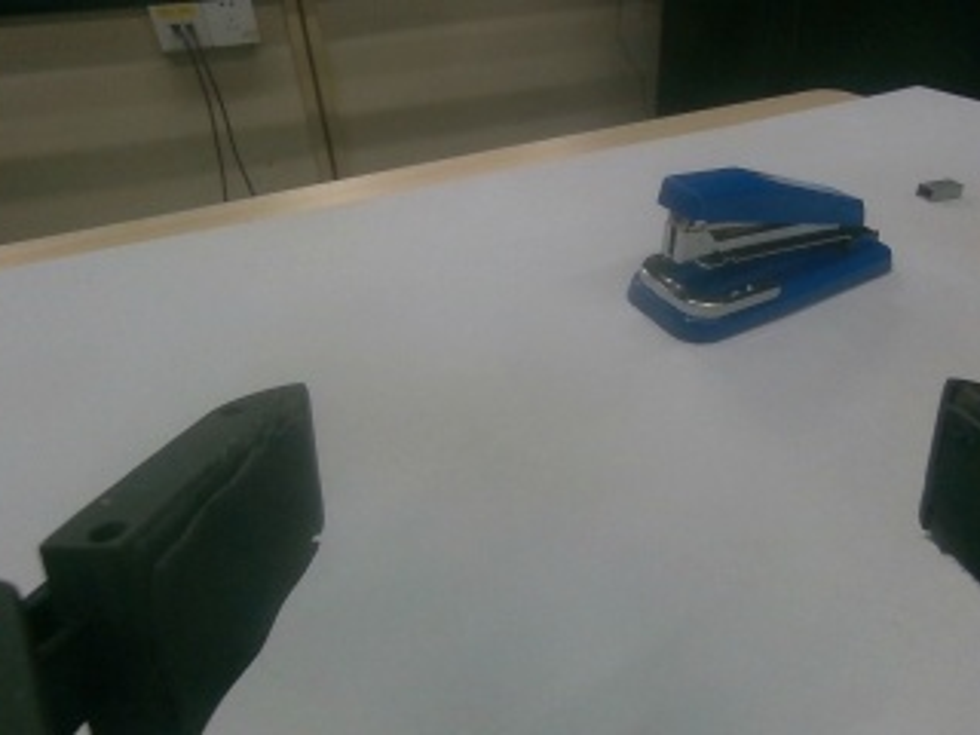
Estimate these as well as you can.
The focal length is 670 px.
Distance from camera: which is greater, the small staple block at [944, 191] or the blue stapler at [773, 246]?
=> small staple block
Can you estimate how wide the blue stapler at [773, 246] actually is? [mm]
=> 69
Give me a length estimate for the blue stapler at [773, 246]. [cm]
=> 11.0
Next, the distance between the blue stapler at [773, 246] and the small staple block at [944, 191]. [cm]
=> 17.8
